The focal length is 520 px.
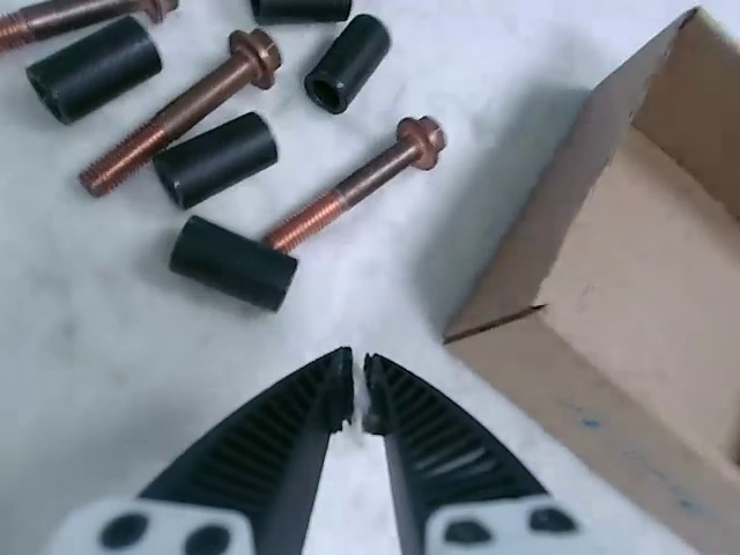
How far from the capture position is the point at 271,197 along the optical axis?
0.568 ft

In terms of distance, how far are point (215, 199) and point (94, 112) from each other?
1.72 inches

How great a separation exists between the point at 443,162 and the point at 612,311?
91 mm

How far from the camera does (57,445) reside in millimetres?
134

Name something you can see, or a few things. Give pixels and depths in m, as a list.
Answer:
- flanged bolt [353,186]: 0.175 m

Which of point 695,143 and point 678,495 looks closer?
point 678,495

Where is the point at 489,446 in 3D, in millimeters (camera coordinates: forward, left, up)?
(96, -20, -31)

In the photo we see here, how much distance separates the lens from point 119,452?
13.9cm

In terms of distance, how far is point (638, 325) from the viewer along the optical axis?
216 mm

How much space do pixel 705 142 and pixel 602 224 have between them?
62mm

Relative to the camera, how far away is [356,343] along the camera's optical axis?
0.561ft

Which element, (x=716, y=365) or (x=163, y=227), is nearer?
(x=163, y=227)

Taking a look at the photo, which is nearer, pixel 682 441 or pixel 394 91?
pixel 682 441

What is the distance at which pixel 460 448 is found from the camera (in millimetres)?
96

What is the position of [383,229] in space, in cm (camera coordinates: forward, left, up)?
(18.5, -0.1, 1.7)

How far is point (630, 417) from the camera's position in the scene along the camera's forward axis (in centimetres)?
15.3

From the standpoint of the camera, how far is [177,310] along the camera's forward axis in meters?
0.154

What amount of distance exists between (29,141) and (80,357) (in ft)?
0.213
